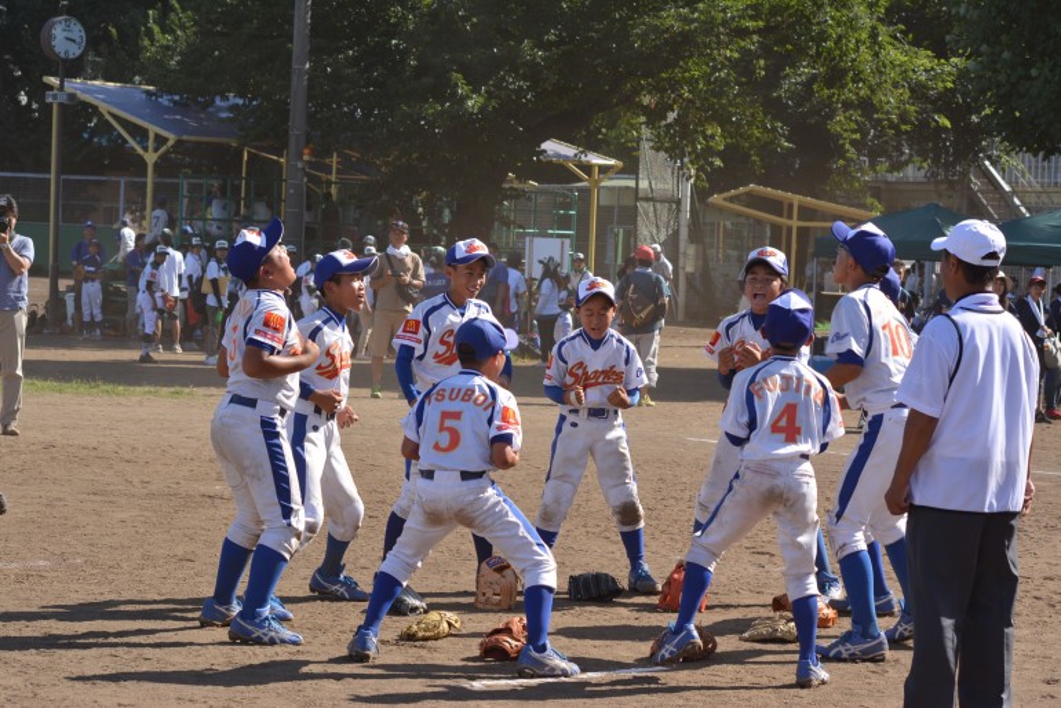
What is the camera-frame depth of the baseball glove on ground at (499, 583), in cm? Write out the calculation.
Edges: (496, 555), (496, 610)
Physical size across the line of sight ~ 31.4 cm
Size in pixels = 610 - 555 = 55 px
Focal length ~ 2570 px
Distance from the camera = focal length * physical size / size in pixels = 2570 * 31.4 / 55 = 1467.2 cm
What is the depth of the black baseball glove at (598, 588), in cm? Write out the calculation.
Edges: (567, 588), (623, 588)
Physical size across the line of sight ~ 33.5 cm
Size in pixels = 623 - 567 = 56 px
Distance from the camera = focal length * physical size / size in pixels = 2570 * 33.5 / 56 = 1537.4 cm
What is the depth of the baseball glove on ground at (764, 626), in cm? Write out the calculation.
Edges: (739, 637), (796, 638)
Physical size across the line of sight ~ 30.3 cm
Size in pixels = sqrt((796 - 739)**2 + (638 - 637)**2) = 57 px
Distance from the camera = focal length * physical size / size in pixels = 2570 * 30.3 / 57 = 1366.2 cm
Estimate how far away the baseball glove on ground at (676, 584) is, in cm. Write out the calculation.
Edges: (677, 561), (677, 611)
Physical size across the line of sight ~ 29.0 cm
Size in pixels = 611 - 561 = 50 px
Distance from the camera = focal length * physical size / size in pixels = 2570 * 29.0 / 50 = 1490.6 cm
